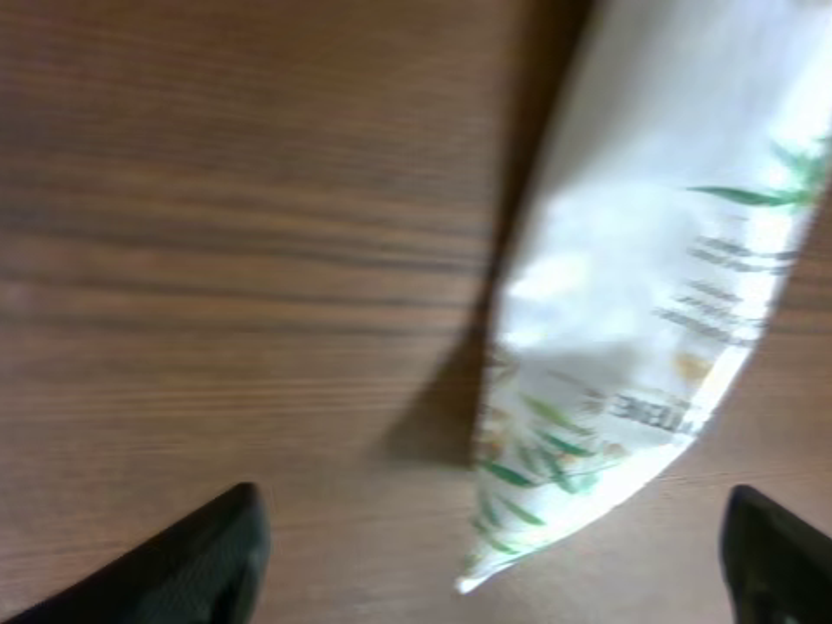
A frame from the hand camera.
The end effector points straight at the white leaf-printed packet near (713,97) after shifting 47 millimetres right and 63 millimetres up.
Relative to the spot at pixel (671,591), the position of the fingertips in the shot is higher.
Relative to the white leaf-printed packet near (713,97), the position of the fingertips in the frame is lower.
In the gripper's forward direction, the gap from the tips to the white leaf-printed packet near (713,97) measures 53 millimetres.
